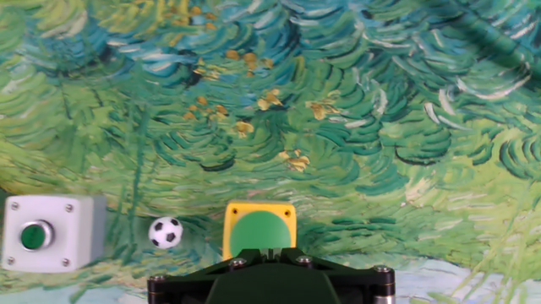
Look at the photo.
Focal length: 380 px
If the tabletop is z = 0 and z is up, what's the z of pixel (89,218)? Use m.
0.046 m

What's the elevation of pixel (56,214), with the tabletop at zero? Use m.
0.073 m

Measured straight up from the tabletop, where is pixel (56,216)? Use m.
0.073 m

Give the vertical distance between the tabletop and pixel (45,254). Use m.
0.074 m

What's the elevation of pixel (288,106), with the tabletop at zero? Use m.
0.000 m

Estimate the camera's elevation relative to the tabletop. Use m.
0.456 m

